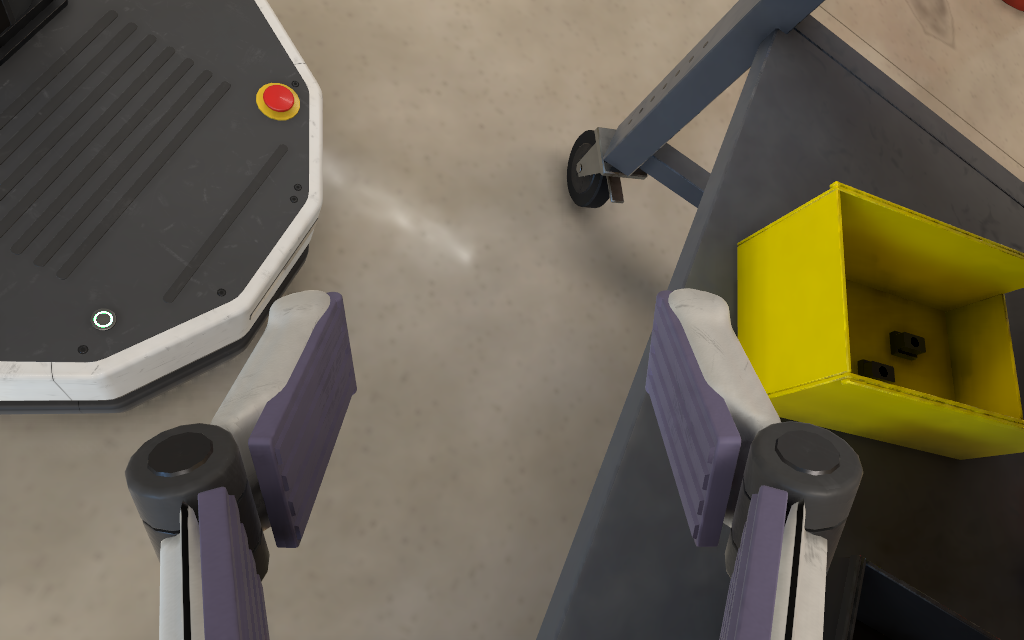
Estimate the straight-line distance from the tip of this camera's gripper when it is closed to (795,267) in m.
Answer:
0.502

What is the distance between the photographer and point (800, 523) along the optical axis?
8.9 centimetres

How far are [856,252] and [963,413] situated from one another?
17.5 centimetres

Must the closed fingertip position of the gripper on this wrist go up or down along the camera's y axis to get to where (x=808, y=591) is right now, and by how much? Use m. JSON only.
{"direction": "down", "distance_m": 0.024}

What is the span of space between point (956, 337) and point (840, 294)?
291mm

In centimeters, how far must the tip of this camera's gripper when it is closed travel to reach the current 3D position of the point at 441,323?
93.5

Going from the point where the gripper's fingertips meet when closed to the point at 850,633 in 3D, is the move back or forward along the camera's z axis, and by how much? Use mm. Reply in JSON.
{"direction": "forward", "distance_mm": 310}

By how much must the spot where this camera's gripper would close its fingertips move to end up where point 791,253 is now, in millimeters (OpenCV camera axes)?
(237, -66, 448)

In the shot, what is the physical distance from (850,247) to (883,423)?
160 mm

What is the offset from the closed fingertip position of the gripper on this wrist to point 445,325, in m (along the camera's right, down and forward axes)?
(-0.099, -0.002, 0.930)

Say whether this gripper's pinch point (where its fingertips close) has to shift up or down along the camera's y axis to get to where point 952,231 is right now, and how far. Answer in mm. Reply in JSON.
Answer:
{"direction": "up", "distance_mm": 85}

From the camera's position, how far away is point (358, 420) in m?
0.974

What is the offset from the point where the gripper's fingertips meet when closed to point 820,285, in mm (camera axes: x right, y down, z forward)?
(243, -37, 408)

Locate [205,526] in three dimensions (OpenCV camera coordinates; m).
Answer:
(-0.039, 0.026, 0.089)

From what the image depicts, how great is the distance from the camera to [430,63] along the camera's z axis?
47.17 inches

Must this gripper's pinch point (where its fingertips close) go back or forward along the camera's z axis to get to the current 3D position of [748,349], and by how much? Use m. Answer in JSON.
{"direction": "forward", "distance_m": 0.471}

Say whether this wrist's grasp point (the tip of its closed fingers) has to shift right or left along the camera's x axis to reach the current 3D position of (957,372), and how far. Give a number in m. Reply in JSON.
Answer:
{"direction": "right", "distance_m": 0.455}

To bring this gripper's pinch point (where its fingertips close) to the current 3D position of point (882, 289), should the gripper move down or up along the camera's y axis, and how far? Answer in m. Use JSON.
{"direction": "up", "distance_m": 0.041}

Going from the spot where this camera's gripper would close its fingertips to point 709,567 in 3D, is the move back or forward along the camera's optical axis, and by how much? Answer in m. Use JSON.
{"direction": "forward", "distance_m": 0.411}

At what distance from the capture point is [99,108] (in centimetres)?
71.3
